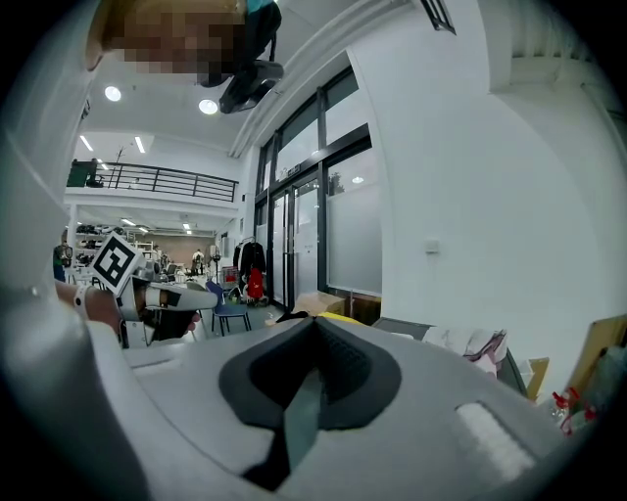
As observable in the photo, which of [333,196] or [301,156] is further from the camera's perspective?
[301,156]

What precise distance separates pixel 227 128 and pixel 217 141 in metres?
0.658

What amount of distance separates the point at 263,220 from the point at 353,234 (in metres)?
2.616

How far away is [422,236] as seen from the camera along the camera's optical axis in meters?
0.895

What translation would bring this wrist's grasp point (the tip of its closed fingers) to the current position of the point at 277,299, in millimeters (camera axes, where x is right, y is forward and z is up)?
(-702, 2862, -1062)

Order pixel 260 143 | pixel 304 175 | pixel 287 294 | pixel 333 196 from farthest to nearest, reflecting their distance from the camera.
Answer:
pixel 260 143 → pixel 287 294 → pixel 304 175 → pixel 333 196

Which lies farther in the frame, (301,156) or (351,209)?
(301,156)

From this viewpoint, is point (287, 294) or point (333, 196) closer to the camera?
point (333, 196)

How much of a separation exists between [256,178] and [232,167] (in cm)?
143.7

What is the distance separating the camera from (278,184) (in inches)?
111.83

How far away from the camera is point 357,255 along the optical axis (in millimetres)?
1641

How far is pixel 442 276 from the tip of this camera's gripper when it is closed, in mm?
1109

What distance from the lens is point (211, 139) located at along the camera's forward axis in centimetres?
367.0

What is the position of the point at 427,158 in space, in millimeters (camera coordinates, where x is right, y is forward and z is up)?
(852, 831, 653)

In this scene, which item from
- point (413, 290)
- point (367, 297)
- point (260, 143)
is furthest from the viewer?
point (260, 143)

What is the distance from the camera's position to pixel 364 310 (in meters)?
1.550

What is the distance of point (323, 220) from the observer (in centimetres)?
197.3

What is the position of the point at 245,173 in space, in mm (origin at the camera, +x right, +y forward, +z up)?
(-2033, 4082, 2249)

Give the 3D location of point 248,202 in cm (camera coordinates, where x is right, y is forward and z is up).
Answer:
(-172.9, 379.5, 122.4)

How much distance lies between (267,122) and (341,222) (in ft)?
11.091

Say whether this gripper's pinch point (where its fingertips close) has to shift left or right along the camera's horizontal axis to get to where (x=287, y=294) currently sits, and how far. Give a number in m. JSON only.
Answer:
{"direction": "left", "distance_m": 0.428}

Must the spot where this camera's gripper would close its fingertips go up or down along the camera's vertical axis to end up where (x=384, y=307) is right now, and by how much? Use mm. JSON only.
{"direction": "down", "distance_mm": 427}

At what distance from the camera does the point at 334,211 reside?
191.9 cm

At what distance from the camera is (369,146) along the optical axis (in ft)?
4.913

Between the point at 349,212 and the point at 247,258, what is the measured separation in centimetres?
219.2

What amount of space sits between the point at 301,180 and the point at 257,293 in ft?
7.364

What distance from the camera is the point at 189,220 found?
170.58 inches
